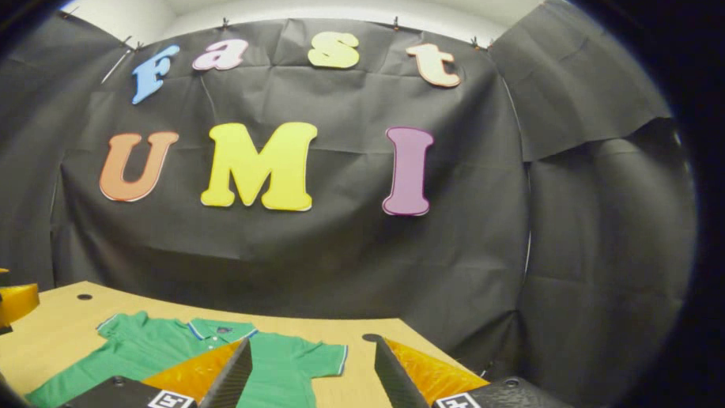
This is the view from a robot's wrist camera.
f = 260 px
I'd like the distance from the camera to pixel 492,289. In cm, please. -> Around 71.2 cm.
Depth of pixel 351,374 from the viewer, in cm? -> Around 37.7 cm.
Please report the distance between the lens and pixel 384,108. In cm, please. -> Around 81.3 cm.
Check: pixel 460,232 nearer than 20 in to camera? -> No.
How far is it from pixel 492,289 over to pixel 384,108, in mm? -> Around 755 mm.
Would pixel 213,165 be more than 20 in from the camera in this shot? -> Yes.
